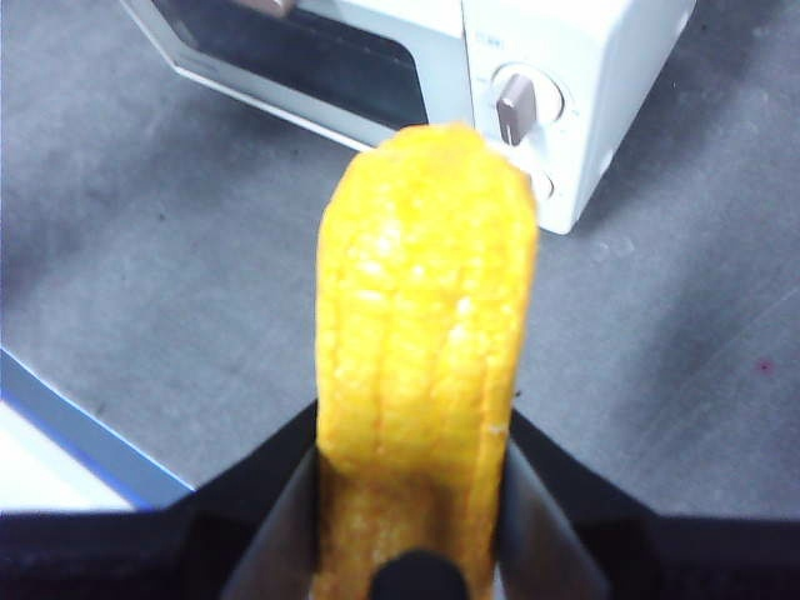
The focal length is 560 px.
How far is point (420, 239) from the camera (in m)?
0.085
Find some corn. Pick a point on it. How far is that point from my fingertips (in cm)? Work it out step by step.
Where the fingertips would meet: pixel (409, 406), depth ≈ 13.4 cm
Corn: pixel (426, 253), depth ≈ 8.5 cm
Ahead = object depth - fingertip depth = 8.5 - 13.4 = -4.9 cm
Right of the fingertips ≈ 0.3 cm
Down from the fingertips ≈ -3.3 cm
Distance = sqrt(ahead^2 + right^2 + down^2) = sqrt((-4.9)^2 + 0.3^2 + (-3.3)^2) = 5.9 cm
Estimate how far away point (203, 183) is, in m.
0.475
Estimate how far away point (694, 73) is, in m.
0.437
